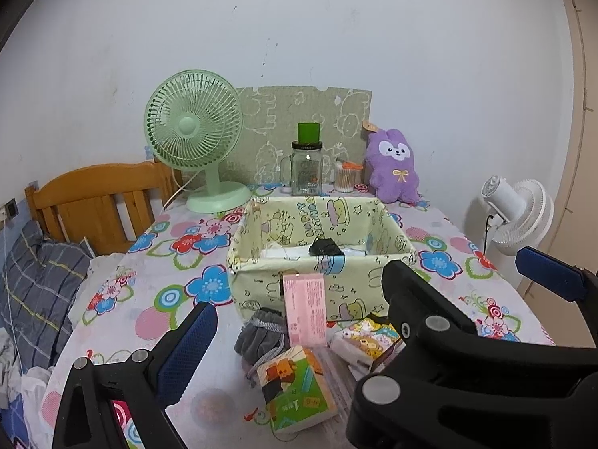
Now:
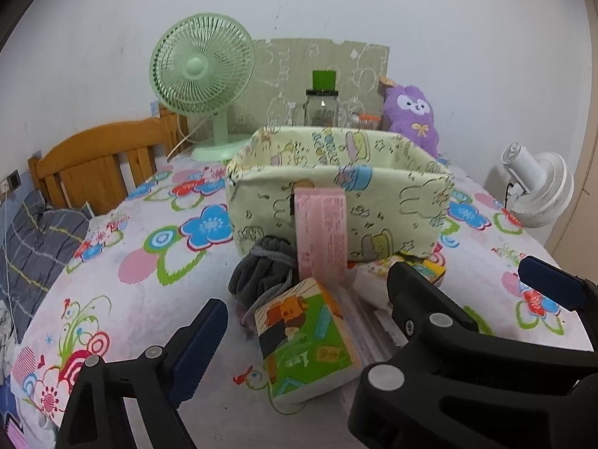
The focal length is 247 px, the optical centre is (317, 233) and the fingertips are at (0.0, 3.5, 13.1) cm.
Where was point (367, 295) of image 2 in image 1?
[342, 355]
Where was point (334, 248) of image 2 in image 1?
[316, 319]
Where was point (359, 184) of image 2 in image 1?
[335, 269]
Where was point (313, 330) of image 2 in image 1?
[301, 385]
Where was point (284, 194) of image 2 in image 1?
[275, 279]
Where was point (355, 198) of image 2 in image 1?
[332, 279]
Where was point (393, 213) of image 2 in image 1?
[364, 287]
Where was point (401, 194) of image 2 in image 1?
[369, 273]
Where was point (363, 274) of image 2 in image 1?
[339, 339]
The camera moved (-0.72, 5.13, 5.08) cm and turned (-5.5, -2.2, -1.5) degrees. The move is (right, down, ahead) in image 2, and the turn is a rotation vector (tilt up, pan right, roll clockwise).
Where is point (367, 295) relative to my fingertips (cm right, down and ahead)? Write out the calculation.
In image 1: (342, 355)
Lens distortion: too large to triangulate
Estimated depth: about 17.8 cm
Right of the camera: about 3.7 cm
Down from the camera: about 4.6 cm
From the fingertips = (right, down, depth) - fingertips = (3.7, 4.6, 17.8) - (0.0, 3.5, 13.1) = (3.7, 1.1, 4.7) cm
Between the fingers? no
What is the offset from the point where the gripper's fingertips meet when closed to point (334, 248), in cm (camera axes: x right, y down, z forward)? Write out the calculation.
In image 1: (316, 319)
Lens distortion: too large to triangulate
Estimated depth: about 19.4 cm
Right of the camera = (x - centre x) * depth / focal length = (334 - 317) * 19.4 / 247 = 1.3 cm
Down from the camera = (y - centre y) * depth / focal length = (248 - 233) * 19.4 / 247 = 1.2 cm
From the fingertips = (right, down, depth) - fingertips = (1.3, 1.2, 19.4) - (0.0, 3.5, 13.1) = (1.3, -2.3, 6.3) cm
Between the fingers? no
